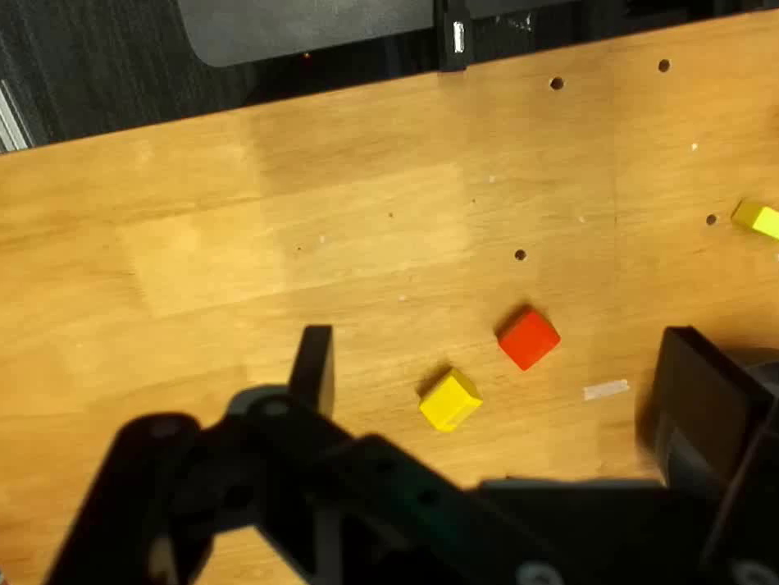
Would it be false to say the pale yellow-green block at (x=764, y=220) is to the right of the red block at (x=527, y=339) from the camera's view?
Answer:
no
From the camera's view, to catch the red block at (x=527, y=339) before it topples sideways into the pale yellow-green block at (x=764, y=220), put the support on its right or left side?
Answer:
right
